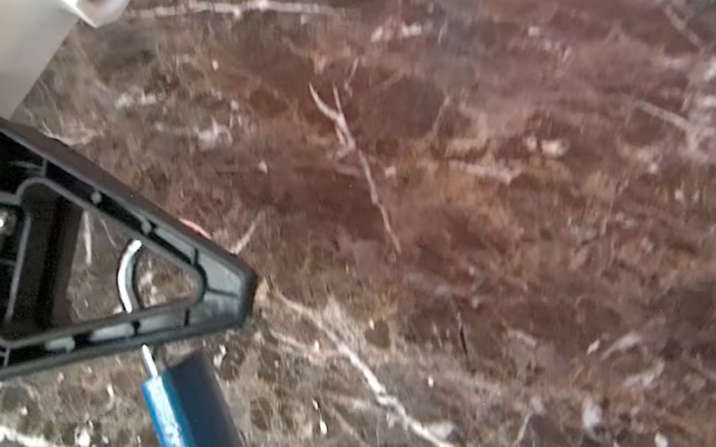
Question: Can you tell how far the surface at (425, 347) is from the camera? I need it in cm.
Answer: ~37.1cm

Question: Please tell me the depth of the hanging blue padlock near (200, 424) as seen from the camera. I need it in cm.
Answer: ~15.8cm

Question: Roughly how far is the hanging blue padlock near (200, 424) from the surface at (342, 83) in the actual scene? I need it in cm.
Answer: ~37.1cm

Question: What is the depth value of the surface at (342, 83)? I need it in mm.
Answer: ~490mm

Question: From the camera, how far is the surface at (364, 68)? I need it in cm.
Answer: ~49.6cm

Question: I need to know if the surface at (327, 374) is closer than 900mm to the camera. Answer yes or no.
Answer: Yes

